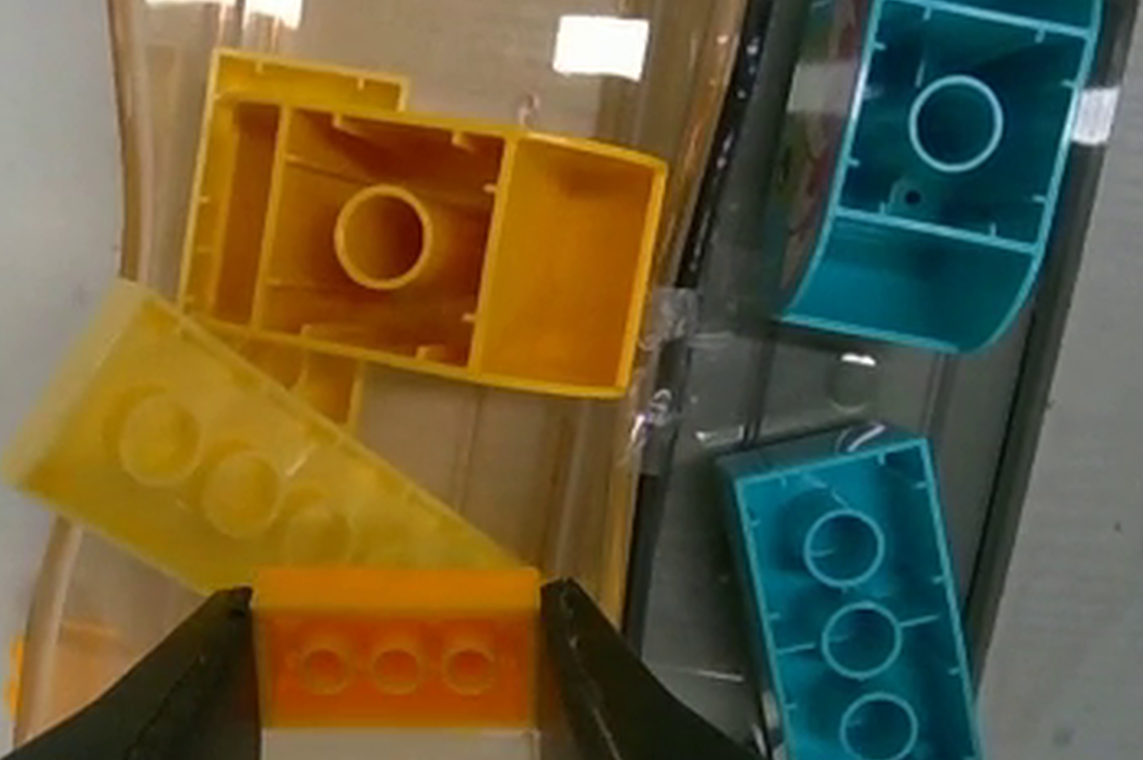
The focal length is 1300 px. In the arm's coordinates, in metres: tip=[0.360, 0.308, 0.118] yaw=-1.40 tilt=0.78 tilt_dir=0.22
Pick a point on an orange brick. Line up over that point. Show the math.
Orange brick: at (394, 669)
Where the gripper would land: (403, 615)
Gap right in the picture: about -0.001 m
Gap up in the picture: about -0.005 m
Picture right, in the arm's axes = (cos(yaw), sin(yaw)) = (cos(-1.40), sin(-1.40)) = (0.170, -0.985)
Picture up, in the arm's axes = (-sin(yaw), cos(yaw)) = (0.985, 0.170)
Move = gap right * picture right + gap up * picture up = -0.001 * (0.170, -0.985) + (-0.005) * (0.985, 0.170) = (-0.005, 0.000) m
Target = tip + move = (0.360, 0.308) + (-0.005, 0.000) = (0.355, 0.308) m
Distance to move = sqrt((-0.005)^2 + 0.000^2) = 0.005 m
Lined up already (within 0.02 m)? 0.005 < 0.02, so yes
